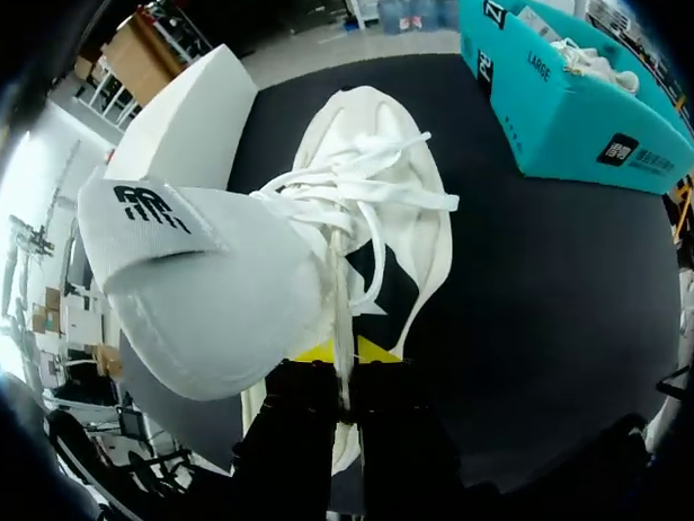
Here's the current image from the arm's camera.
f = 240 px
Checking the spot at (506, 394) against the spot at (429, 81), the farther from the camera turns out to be the spot at (429, 81).
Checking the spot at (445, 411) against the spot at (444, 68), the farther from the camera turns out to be the spot at (444, 68).
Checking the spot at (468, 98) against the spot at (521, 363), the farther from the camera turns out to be the spot at (468, 98).
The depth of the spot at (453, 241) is 21.7 centimeters.
